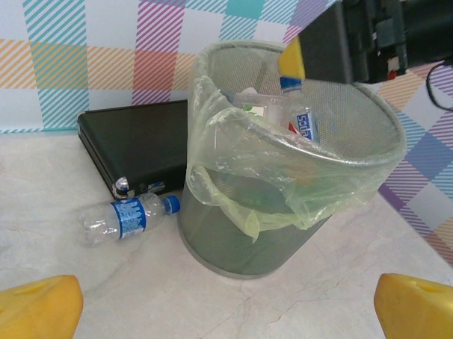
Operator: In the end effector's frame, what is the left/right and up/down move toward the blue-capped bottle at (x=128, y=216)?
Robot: Left: 14.2 cm and down: 16.6 cm.
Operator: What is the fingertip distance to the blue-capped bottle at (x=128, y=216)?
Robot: 36.9 cm.
